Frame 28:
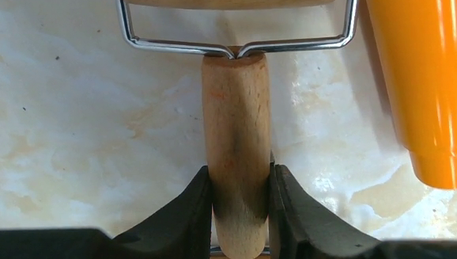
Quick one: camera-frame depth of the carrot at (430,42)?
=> 0.091 metres
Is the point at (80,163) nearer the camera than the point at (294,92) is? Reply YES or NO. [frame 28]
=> NO
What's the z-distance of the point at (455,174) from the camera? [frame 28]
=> 0.112 metres
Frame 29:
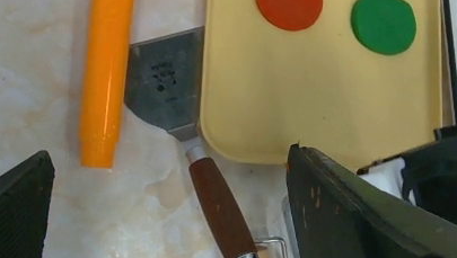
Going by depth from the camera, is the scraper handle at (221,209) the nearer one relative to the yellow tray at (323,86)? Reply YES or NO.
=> YES
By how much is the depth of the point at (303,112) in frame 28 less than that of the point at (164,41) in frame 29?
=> 0.263 metres
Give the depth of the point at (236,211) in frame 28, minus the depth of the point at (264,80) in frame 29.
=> -0.293 metres
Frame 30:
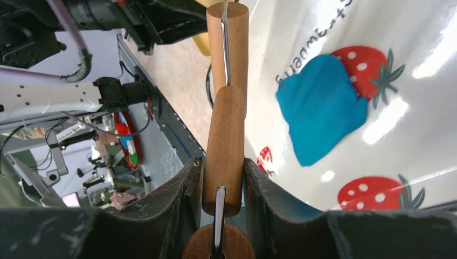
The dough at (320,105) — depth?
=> 0.223 metres
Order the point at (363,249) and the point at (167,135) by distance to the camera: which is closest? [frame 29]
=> The point at (363,249)
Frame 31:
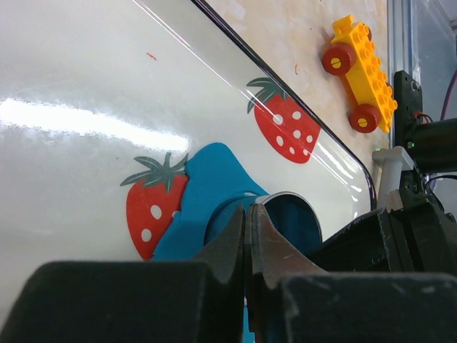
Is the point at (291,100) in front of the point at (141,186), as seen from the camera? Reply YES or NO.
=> NO
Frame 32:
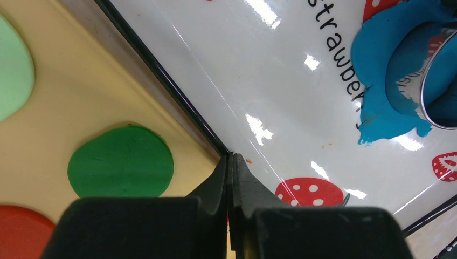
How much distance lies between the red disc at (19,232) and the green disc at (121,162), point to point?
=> 0.086 metres
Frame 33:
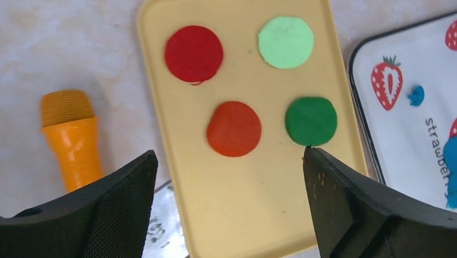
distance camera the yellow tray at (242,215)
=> 0.340 metres
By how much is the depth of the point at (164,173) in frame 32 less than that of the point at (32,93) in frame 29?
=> 0.207 metres
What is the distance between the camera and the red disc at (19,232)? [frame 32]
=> 0.156 metres
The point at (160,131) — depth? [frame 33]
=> 0.317 metres
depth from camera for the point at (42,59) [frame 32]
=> 0.126 metres
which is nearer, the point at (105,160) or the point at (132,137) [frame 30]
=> The point at (132,137)
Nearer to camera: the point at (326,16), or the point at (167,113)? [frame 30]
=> The point at (326,16)
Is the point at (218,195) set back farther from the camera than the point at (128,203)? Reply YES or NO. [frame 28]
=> NO
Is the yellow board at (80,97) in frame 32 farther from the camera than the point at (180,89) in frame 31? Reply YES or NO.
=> NO
